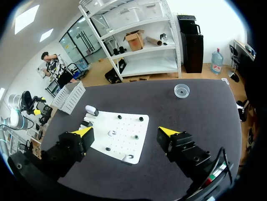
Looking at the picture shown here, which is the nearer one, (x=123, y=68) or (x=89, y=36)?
(x=123, y=68)

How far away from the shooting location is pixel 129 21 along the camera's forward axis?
1087 mm

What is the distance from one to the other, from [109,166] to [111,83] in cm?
180.8

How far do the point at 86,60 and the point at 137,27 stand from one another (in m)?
3.23

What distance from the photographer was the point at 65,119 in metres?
0.46

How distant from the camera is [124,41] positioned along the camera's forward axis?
1.51 meters

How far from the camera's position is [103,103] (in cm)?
41.3

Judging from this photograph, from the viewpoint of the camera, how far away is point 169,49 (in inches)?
57.46

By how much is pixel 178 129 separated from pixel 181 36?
1.58 meters

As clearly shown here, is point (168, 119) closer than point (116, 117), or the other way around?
point (168, 119)

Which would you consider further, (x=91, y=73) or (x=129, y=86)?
(x=91, y=73)

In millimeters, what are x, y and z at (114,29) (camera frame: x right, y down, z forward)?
(-238, -1163, 1165)

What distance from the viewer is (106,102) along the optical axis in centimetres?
40.6

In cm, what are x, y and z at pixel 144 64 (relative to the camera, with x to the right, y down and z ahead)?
(32.9, -65.0, 165.8)

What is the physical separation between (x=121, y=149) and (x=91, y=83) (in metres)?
2.46

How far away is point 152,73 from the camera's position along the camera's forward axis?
146.1 centimetres

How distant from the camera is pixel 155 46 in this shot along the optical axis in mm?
1083
